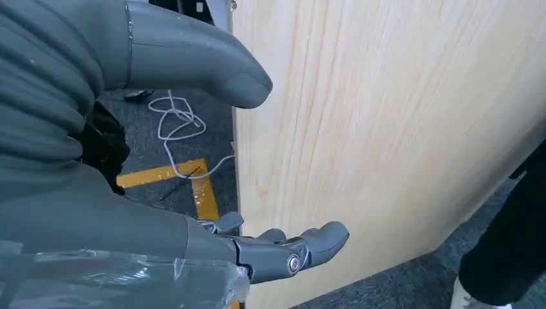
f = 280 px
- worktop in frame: YES
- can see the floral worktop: NO
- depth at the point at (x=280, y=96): 24 cm
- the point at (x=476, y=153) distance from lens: 45 cm
